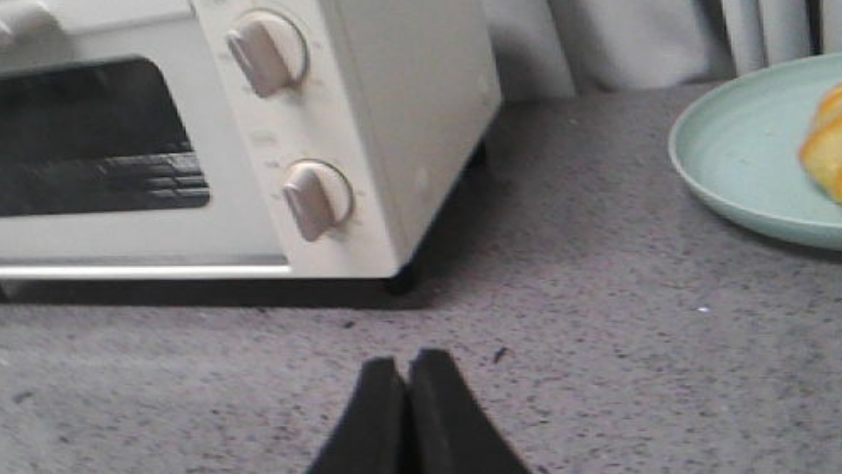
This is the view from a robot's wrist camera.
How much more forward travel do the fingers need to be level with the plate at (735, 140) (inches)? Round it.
15 in
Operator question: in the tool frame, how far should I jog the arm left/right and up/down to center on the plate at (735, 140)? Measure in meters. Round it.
right by 0.20 m and down by 0.08 m
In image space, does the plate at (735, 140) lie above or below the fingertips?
above
